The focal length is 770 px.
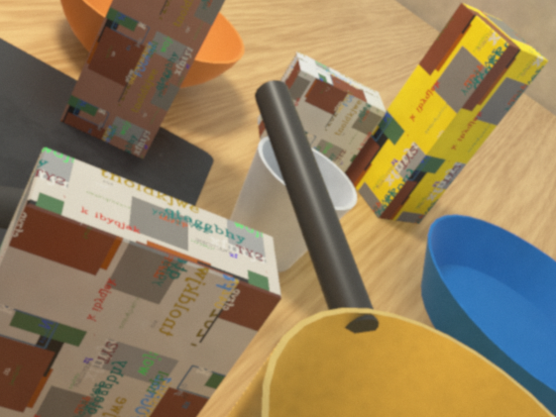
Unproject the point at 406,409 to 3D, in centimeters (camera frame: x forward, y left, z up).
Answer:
(42.6, -7.2, -11.2)

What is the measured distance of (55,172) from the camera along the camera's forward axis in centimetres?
25.9

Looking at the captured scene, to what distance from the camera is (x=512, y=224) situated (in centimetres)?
93.5

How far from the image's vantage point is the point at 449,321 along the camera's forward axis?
0.618 metres

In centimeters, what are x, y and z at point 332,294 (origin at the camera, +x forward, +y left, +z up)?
(39.2, -2.8, -4.4)

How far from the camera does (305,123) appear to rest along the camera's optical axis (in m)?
0.749

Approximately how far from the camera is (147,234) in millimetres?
259

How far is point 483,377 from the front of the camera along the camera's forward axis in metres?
0.407

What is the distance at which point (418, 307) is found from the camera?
65.8 centimetres

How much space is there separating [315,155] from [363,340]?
23.7 centimetres

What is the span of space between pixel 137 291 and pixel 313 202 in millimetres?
176

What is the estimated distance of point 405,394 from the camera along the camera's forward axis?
1.385ft

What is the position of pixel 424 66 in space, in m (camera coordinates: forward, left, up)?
(0.729, -0.137, 0.132)

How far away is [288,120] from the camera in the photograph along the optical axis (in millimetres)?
458
